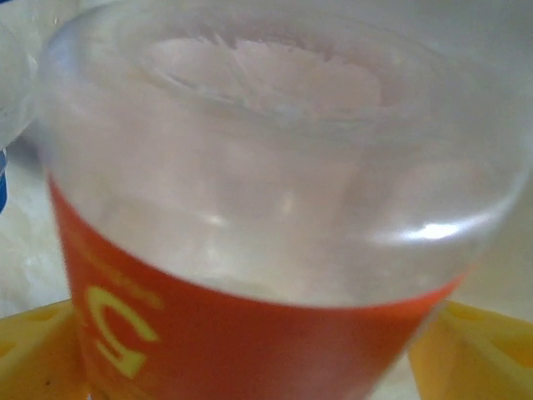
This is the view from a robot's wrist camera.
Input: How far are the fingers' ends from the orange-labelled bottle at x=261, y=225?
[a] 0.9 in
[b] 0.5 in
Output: a
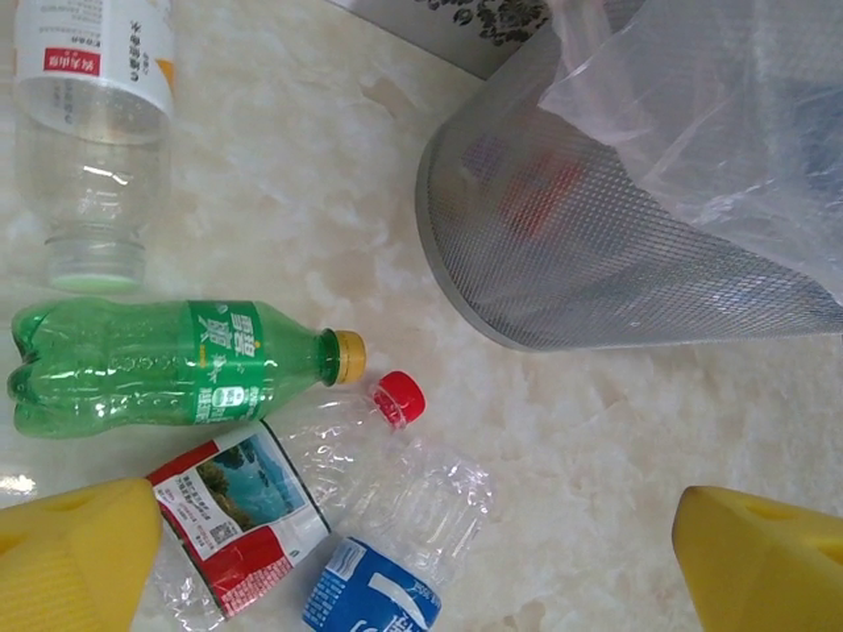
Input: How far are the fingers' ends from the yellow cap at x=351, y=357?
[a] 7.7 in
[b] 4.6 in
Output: a
